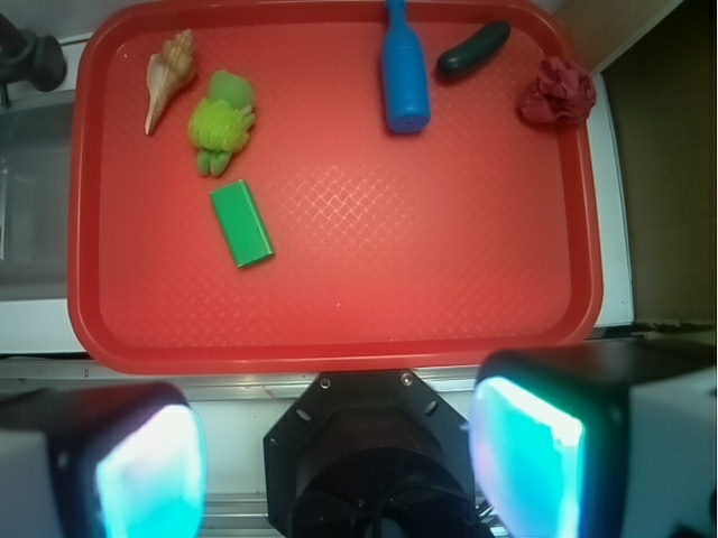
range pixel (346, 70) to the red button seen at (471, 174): not in the image
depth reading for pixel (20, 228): 28.7 cm
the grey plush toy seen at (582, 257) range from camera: no grey plush toy in view
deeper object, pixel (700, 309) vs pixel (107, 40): pixel (107, 40)
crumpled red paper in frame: yes
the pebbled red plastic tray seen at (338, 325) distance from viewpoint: 28.7 cm
